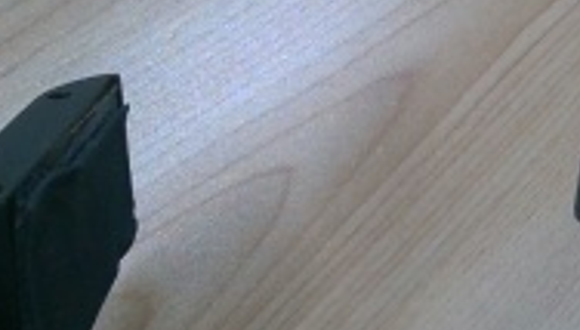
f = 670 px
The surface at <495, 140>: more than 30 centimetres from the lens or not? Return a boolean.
False

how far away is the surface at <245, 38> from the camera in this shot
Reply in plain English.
The estimated depth of the surface at <245, 38> from the camera is 15.7 centimetres.

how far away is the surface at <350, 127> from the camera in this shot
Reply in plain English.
In camera coordinates, the surface at <350, 127> has a depth of 15.4 centimetres.

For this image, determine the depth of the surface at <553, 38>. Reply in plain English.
The surface at <553, 38> has a depth from the camera of 17.5 centimetres.

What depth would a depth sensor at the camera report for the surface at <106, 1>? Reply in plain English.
The estimated depth of the surface at <106, 1> from the camera is 15.3 centimetres.

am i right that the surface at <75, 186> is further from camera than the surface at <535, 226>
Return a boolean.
False

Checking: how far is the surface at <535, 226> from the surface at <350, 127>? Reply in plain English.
The vector from the surface at <535, 226> to the surface at <350, 127> has a length of 4.9 centimetres.

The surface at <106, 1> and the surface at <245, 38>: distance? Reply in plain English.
Measured in 3D, the distance from the surface at <106, 1> to the surface at <245, 38> is 3.3 centimetres.

